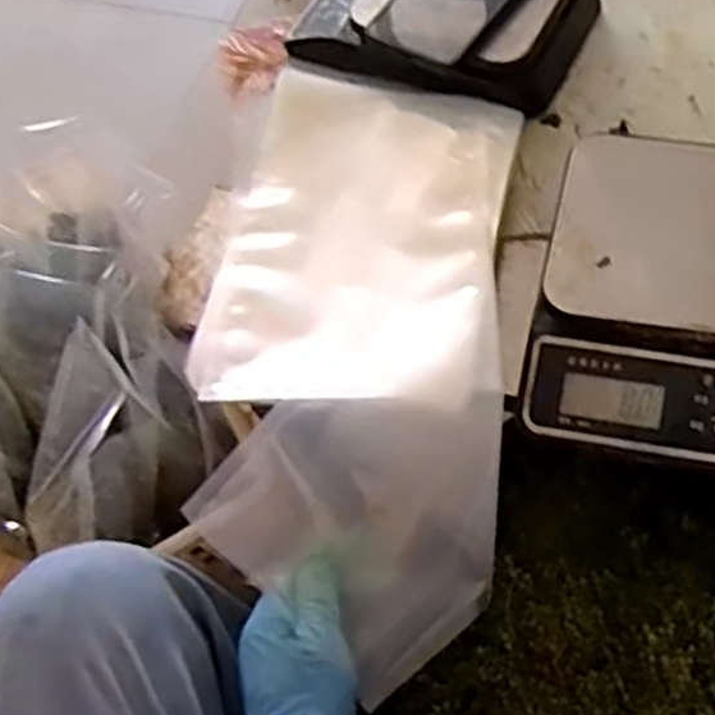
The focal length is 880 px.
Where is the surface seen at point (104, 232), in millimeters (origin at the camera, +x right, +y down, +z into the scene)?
(-191, -99, 769)

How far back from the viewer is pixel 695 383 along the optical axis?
19.45 inches

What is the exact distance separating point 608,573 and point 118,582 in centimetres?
29.1

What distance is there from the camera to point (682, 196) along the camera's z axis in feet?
1.707

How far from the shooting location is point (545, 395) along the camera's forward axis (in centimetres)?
52.5

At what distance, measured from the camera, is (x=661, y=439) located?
1.633 ft

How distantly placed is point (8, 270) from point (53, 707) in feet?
1.190

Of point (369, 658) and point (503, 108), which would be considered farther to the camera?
point (503, 108)

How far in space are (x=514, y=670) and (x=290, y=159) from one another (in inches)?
15.15

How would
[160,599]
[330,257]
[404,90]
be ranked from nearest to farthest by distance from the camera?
[160,599] < [330,257] < [404,90]

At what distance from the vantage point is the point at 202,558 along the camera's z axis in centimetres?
72.6

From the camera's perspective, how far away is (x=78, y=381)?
2.273 ft

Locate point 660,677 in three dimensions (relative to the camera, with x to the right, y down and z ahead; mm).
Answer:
(178, 189, 488)

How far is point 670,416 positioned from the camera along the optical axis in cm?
49.7

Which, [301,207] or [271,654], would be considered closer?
[271,654]

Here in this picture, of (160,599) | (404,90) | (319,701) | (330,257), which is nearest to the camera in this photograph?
(319,701)

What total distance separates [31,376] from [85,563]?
272 mm

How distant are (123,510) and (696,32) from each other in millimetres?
558

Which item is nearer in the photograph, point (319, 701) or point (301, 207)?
point (319, 701)

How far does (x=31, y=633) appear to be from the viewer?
49.6 cm

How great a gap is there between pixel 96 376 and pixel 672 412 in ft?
1.382

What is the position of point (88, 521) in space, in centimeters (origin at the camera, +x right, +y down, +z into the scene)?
(-16.7, 10.8, 62.8)

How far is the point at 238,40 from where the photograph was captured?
1126mm
